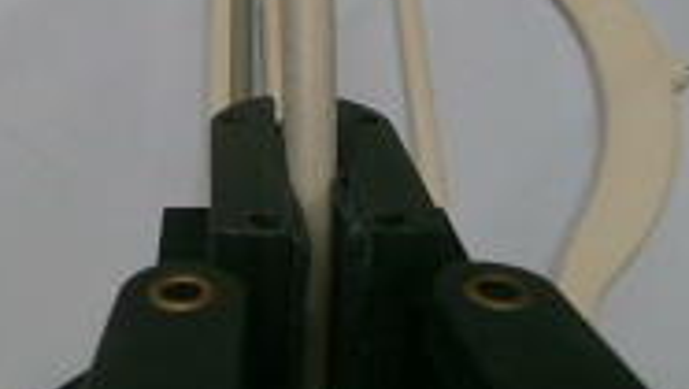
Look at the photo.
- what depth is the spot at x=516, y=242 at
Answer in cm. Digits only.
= 21.5
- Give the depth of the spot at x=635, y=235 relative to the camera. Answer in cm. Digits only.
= 21.7
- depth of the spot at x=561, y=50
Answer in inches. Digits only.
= 9.5
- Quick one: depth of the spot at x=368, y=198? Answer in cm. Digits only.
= 8.4
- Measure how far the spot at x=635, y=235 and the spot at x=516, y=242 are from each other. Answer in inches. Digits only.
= 1.1
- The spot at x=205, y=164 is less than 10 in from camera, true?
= Yes.
